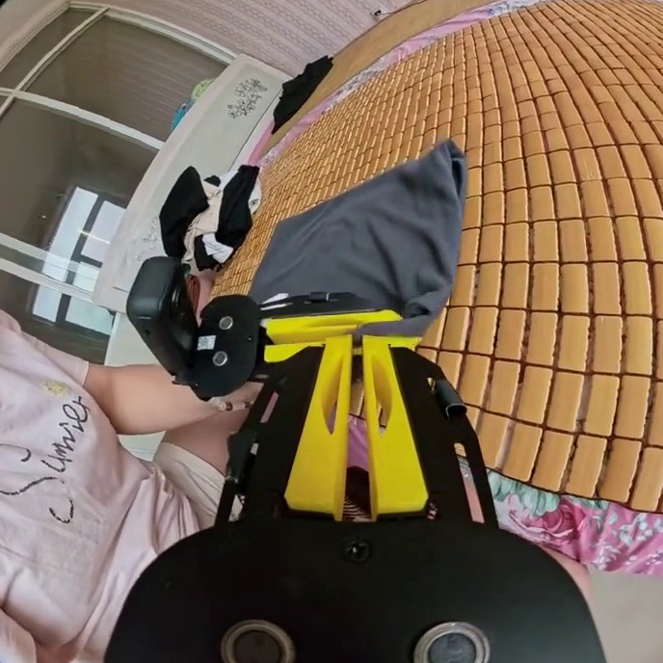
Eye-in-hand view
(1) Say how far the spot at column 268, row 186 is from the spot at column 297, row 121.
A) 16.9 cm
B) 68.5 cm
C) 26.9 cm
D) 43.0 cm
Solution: D) 43.0 cm
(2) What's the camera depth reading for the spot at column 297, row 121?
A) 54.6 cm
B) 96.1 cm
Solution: B) 96.1 cm
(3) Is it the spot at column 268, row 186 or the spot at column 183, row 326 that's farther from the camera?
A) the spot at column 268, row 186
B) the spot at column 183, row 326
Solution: A) the spot at column 268, row 186
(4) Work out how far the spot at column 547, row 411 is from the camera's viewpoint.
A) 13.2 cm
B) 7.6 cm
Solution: A) 13.2 cm
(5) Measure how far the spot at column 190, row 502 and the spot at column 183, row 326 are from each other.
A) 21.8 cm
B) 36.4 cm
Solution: B) 36.4 cm
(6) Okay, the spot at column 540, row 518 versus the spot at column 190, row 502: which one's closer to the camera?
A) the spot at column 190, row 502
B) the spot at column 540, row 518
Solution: B) the spot at column 540, row 518
